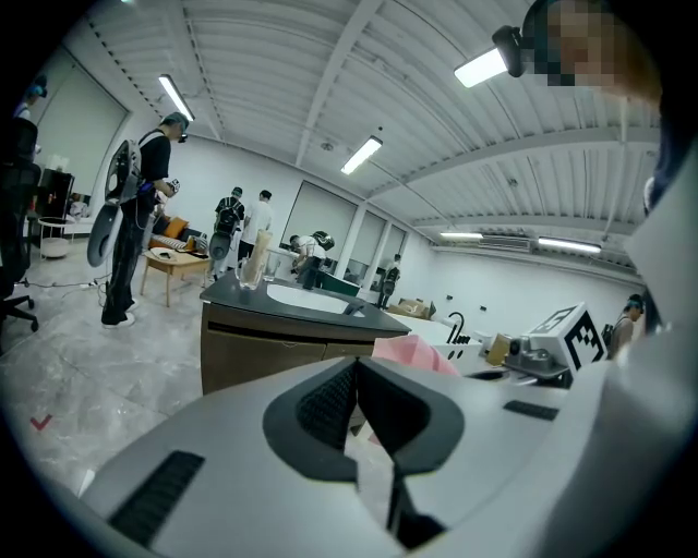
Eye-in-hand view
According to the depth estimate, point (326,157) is 2.90 metres from the camera.
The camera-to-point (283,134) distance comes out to 2.37 metres.
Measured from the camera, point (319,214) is 3.90 metres away.
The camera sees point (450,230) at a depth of 3.82 metres.
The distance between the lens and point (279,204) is 3.42 metres.
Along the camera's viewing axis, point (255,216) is 2.40 metres out.
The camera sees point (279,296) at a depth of 0.65 metres.
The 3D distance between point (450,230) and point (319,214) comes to 3.40 metres.
